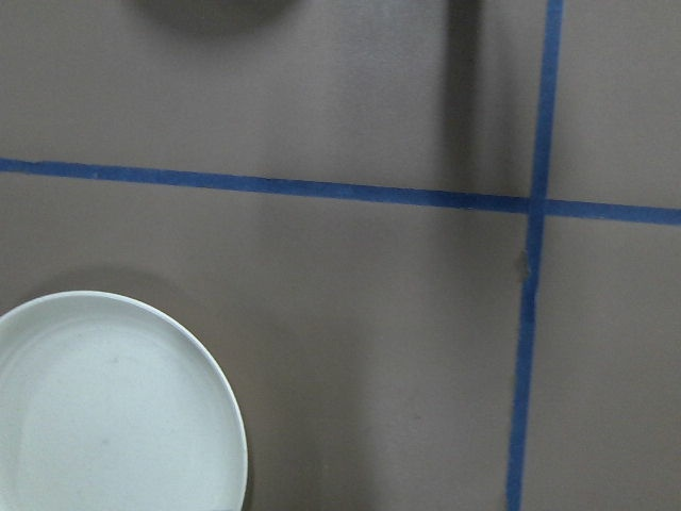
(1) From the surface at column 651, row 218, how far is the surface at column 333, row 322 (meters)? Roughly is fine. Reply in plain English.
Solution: Roughly 0.21 m in a straight line.
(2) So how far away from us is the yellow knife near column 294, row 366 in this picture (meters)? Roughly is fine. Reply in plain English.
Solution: I can't tell, because I don't see any yellow knife.
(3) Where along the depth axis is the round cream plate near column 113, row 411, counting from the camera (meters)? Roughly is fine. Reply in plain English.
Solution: Its depth is about 0.32 m.
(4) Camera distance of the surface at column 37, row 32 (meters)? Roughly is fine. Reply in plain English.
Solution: It's 0.33 m away.
